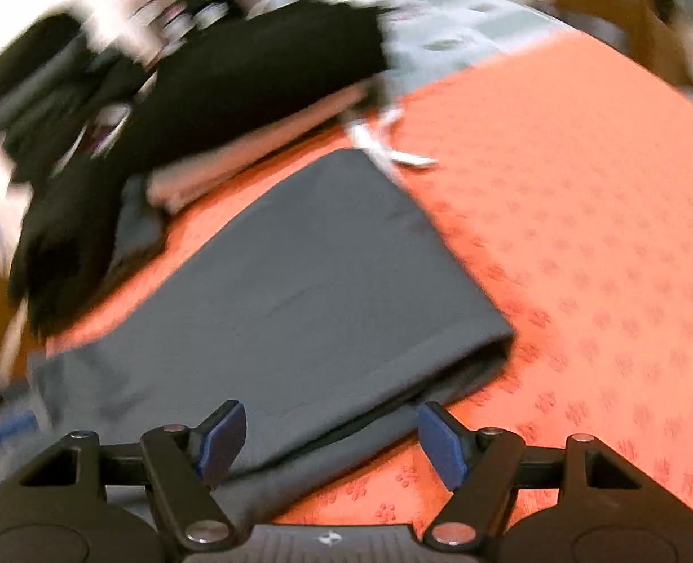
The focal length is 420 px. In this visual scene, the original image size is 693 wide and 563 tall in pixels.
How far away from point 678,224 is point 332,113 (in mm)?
348

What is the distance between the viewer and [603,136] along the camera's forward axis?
0.273m

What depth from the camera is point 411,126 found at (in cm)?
38.6

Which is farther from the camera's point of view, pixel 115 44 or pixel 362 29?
pixel 115 44

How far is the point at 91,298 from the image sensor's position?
436 mm

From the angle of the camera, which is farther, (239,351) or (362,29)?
(362,29)

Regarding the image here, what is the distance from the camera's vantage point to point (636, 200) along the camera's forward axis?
0.228m

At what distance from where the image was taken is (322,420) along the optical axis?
0.194 meters

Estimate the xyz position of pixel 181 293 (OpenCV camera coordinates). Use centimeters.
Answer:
(-13.1, 0.9, 31.8)

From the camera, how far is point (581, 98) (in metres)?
0.311

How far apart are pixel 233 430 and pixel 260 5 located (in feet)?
3.122

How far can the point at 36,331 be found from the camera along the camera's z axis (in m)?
0.436

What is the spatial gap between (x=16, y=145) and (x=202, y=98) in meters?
0.362

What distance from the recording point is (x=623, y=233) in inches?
8.60

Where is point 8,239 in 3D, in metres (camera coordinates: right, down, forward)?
(-2.254, -0.328, 2.155)

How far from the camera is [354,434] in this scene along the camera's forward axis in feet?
0.649

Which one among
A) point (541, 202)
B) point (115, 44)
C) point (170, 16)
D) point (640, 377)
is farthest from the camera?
point (170, 16)

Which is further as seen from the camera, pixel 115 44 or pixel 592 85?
pixel 115 44

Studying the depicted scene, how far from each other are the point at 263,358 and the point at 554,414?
173mm

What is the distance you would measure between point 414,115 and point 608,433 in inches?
13.24

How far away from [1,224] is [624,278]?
308.1 cm

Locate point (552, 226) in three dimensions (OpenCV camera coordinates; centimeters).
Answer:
(13.1, -3.7, 24.6)

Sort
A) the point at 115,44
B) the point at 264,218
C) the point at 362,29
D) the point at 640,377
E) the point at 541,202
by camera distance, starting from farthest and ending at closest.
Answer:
the point at 115,44 > the point at 362,29 > the point at 264,218 > the point at 541,202 > the point at 640,377
